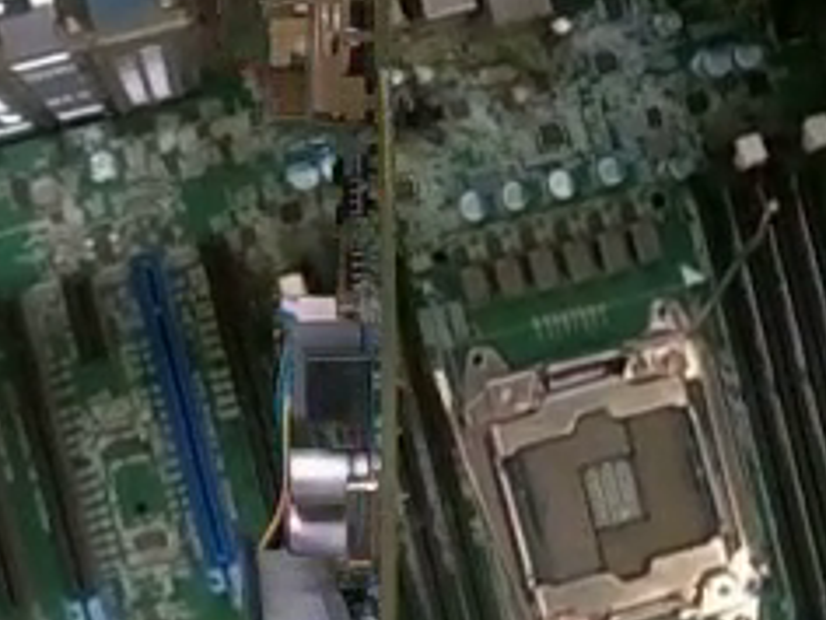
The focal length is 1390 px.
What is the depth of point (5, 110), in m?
0.347
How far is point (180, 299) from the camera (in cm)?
40.2
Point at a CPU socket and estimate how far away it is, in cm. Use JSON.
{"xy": [603, 460], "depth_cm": 40.3}
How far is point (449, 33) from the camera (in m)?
0.397
